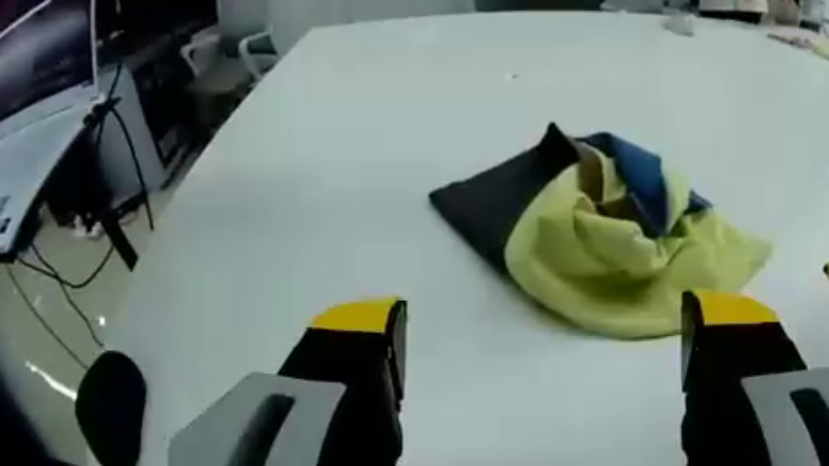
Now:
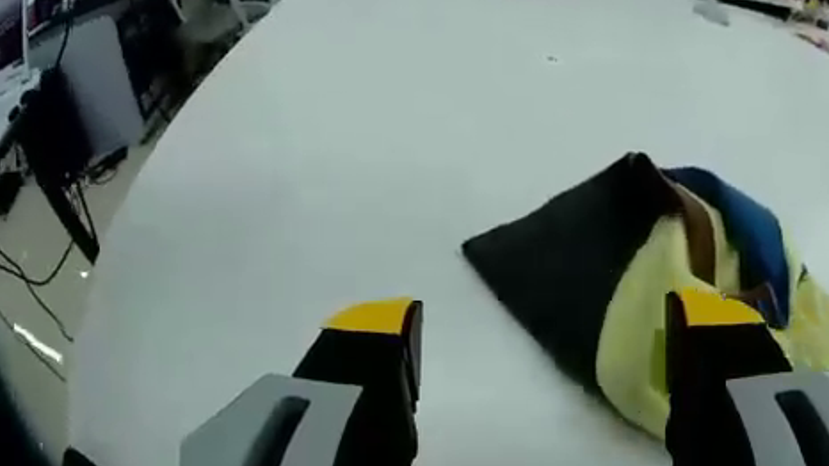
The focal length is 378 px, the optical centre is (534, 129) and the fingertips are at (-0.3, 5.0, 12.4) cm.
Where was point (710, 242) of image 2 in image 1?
[599, 177]
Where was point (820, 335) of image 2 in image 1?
[720, 258]
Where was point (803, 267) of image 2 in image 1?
[697, 201]
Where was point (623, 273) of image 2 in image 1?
[536, 202]
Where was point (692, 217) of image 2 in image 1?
[585, 160]
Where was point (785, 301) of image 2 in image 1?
[661, 216]
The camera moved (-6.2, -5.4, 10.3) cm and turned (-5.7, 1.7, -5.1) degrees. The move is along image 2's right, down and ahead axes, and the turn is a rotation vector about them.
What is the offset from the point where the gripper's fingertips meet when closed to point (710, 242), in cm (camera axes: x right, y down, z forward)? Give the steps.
Match in image 1: (599, 177)
Lens distortion: too large to triangulate
Depth by eye ≈ 19.7 cm
Right of the camera ≈ 10.3 cm
Down from the camera ≈ 6.6 cm
Offset = (right, down, depth) - fingertips = (10.3, 6.6, 19.7) - (-0.3, 5.0, 12.4) = (10.6, 1.6, 7.3) cm
Would the fingertips close on that exact spot? no
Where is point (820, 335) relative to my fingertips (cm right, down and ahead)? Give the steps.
Match in image 1: (720, 258)
Lens distortion: too large to triangulate
Depth by eye ≈ 17.5 cm
Right of the camera ≈ 19.8 cm
Down from the camera ≈ 14.2 cm
Offset = (right, down, depth) - fingertips = (19.8, 14.2, 17.5) - (-0.3, 5.0, 12.4) = (20.1, 9.2, 5.1) cm
Would the fingertips close on that exact spot? no
